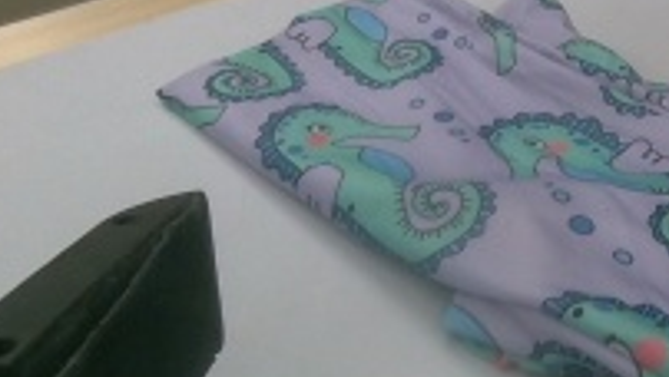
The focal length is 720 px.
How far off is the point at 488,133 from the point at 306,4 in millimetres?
179

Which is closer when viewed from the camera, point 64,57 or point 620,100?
point 620,100

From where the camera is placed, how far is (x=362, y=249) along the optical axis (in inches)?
10.14

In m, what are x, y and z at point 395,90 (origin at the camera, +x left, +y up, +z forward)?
(-0.028, 0.043, 0.316)

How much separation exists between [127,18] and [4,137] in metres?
0.164

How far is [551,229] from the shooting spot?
21.3cm

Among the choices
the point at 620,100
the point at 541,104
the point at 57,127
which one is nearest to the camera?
the point at 620,100

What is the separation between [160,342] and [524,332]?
0.135 m

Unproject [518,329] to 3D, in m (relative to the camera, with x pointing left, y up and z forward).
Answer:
(-0.052, -0.040, 0.198)

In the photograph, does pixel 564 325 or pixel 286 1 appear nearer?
pixel 564 325

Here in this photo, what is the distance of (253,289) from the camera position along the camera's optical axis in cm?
24.8

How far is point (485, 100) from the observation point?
0.306 m

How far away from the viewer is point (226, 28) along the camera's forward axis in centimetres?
40.6

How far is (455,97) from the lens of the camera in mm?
307

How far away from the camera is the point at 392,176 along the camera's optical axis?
0.841 feet

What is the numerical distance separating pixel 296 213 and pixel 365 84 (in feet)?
0.259

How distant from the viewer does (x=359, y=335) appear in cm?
22.7

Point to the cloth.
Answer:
(561, 190)
